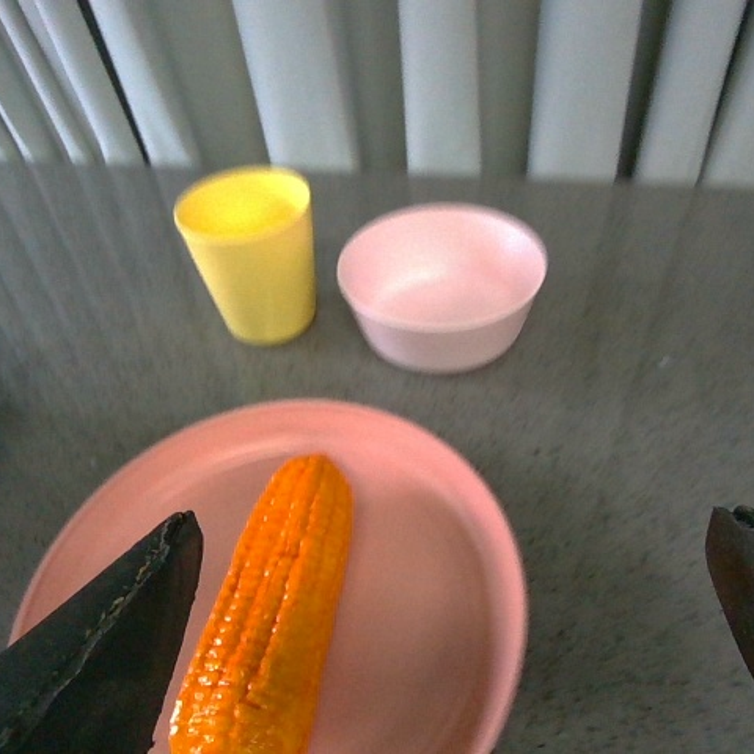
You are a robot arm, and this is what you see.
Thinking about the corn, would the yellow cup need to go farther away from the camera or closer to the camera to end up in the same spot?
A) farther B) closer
B) closer
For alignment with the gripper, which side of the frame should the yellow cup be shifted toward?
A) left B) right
B) right
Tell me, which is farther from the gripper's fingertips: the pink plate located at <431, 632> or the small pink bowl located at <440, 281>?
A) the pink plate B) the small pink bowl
B) the small pink bowl
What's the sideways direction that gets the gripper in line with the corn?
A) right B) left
B) left
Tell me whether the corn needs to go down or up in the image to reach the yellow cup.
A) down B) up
B) up
